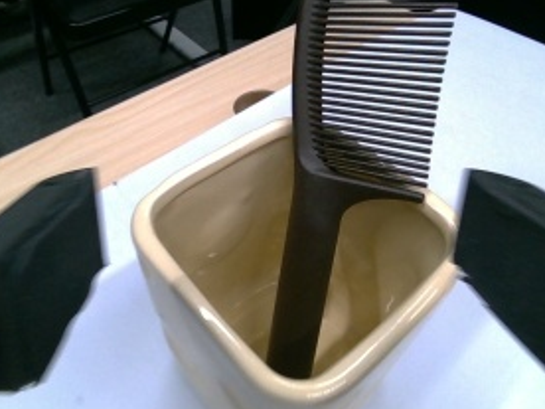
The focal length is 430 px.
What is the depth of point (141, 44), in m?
1.59
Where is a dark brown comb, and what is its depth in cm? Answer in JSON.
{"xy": [344, 139], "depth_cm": 13.7}
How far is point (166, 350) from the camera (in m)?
0.21
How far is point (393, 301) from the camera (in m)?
0.17
